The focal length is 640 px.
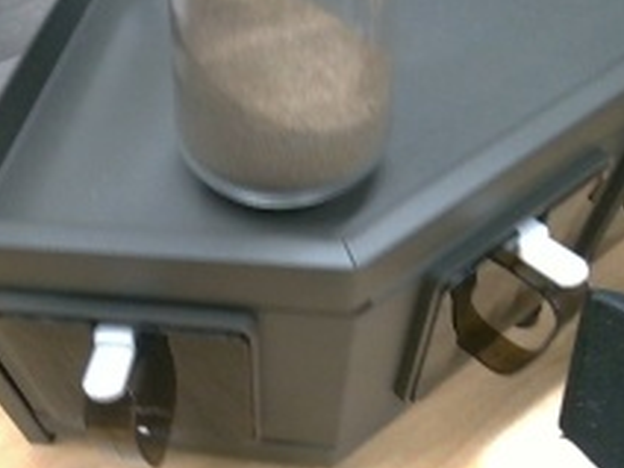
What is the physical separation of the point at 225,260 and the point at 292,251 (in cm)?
1.6

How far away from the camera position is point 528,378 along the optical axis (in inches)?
10.67

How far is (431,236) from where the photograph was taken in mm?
167

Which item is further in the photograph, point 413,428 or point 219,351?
point 413,428

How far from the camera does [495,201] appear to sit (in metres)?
0.183

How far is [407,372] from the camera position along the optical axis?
8.37 inches

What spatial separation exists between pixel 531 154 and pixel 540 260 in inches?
1.13

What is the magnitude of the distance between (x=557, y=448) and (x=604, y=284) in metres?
0.085

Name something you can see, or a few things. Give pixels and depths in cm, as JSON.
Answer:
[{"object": "white lever", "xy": [110, 363], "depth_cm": 15.8}]

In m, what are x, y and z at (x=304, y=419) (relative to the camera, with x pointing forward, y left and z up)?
(0.209, 0.003, -0.061)

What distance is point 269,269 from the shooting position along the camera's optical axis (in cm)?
15.3

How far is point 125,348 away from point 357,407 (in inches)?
3.30

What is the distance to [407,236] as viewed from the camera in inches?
6.24

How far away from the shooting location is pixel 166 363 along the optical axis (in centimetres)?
17.7

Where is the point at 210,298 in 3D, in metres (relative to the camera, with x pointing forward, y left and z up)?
(0.163, 0.026, -0.017)

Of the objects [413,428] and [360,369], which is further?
[413,428]

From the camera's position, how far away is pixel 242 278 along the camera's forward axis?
0.156 m
